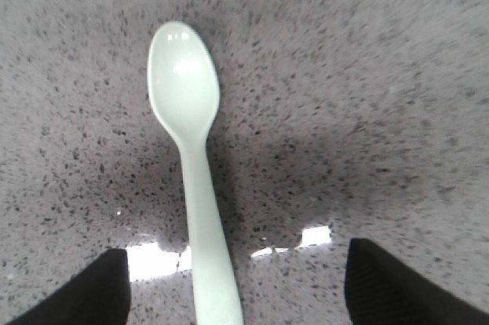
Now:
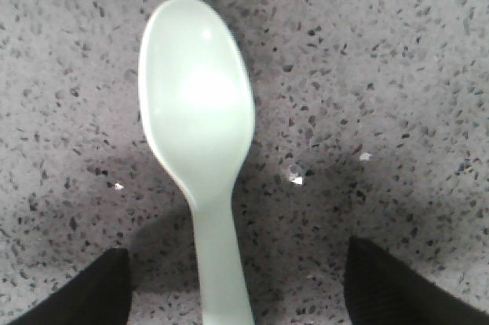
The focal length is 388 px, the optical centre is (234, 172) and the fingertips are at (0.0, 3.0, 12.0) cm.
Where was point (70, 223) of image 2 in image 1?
[100, 168]
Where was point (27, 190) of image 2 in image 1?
[73, 145]
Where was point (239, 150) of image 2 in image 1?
[210, 112]
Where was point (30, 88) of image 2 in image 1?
[78, 79]
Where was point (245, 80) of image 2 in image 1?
[212, 69]
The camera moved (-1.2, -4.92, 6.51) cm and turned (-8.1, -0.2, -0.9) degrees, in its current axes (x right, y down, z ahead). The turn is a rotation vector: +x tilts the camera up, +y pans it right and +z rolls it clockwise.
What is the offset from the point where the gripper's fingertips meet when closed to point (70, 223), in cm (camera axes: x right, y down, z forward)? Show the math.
Same point in image 1: (100, 168)
Lens distortion: small
Corrected for the turn = (100, 168) rotated by (8.1, 0.2, 0.9) degrees = (100, 111)
Parallax in y = 111 - 223 = -112 px
Pixels from centre = 111 - 172 = -61 px
Depth = (focal length · move down - pixels from centre · move ahead) / parallax = (388 · (-4.92) - (-61) · 6.51) / (-112) = (-1908.96 - (-397.11)) / (-112) = -1511.85 / (-112) = 13.5 cm
Right of the camera = (x - centre x) · depth / focal length = (70 - 234) · 13.5 / 388 = -5.7 cm
Down from the camera = (y - centre y) · depth / focal length = (223 - 172) · 13.5 / 388 = 1.8 cm
From the fingertips = (right, down, depth) - fingertips = (-5.7, 1.8, 13.5) - (0.0, 3.0, 12.0) = (-5.7, -1.2, 1.5) cm
Between the fingers? no
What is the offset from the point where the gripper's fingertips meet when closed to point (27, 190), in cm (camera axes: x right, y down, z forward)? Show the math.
Same point in image 1: (73, 145)
Lens distortion: small
Corrected for the turn = (73, 145) rotated by (8.1, 0.2, 0.9) degrees = (72, 86)
Parallax in y = 86 - 190 = -104 px
Pixels from centre = 86 - 172 = -86 px
Depth = (focal length · move down - pixels from centre · move ahead) / parallax = (388 · (-4.92) - (-86) · 6.51) / (-104) = (-1908.96 - (-559.86)) / (-104) = -1349.1 / (-104) = 13.0 cm
Right of the camera = (x - centre x) · depth / focal length = (27 - 234) · 13.0 / 388 = -6.9 cm
Down from the camera = (y - centre y) · depth / focal length = (190 - 172) · 13.0 / 388 = 0.6 cm
From the fingertips = (right, down, depth) - fingertips = (-6.9, 0.6, 13.0) - (0.0, 3.0, 12.0) = (-6.9, -2.4, 1.0) cm
Between the fingers? no
